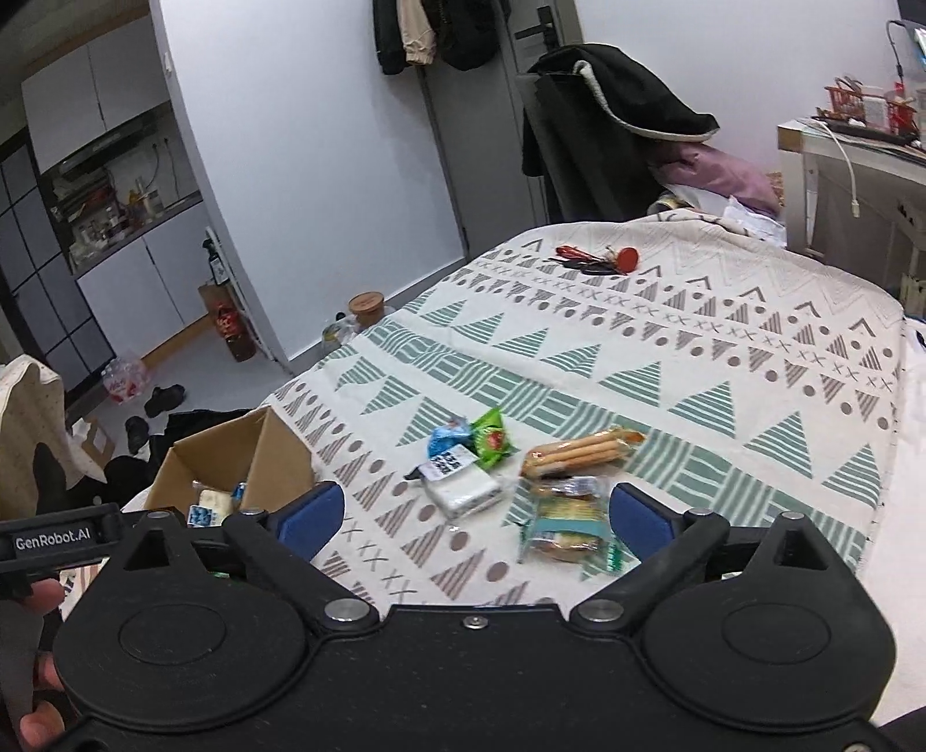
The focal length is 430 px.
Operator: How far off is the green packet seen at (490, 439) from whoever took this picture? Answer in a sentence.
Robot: The range from the camera to the green packet seen at (490, 439) is 396 mm.
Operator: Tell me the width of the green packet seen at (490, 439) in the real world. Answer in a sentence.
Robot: Side to side, the width of the green packet seen at (490, 439) is about 32 mm.
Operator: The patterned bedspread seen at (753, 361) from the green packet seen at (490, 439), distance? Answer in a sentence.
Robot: From the patterned bedspread seen at (753, 361) to the green packet seen at (490, 439) it is 296 mm.
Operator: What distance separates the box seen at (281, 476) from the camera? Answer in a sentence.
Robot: The camera is separated from the box seen at (281, 476) by 360 mm.
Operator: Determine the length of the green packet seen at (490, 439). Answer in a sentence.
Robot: Lengthwise, the green packet seen at (490, 439) comes in at around 48 mm.
